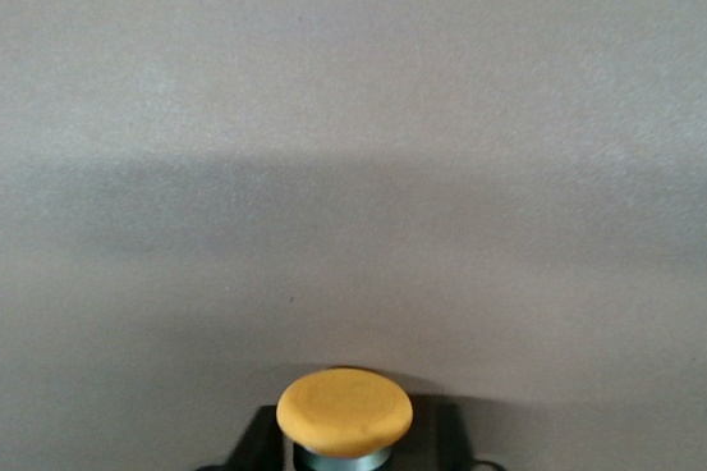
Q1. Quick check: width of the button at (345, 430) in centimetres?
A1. Looks like 3.8 centimetres.

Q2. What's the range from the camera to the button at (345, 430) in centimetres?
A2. The depth is 13.1 centimetres.

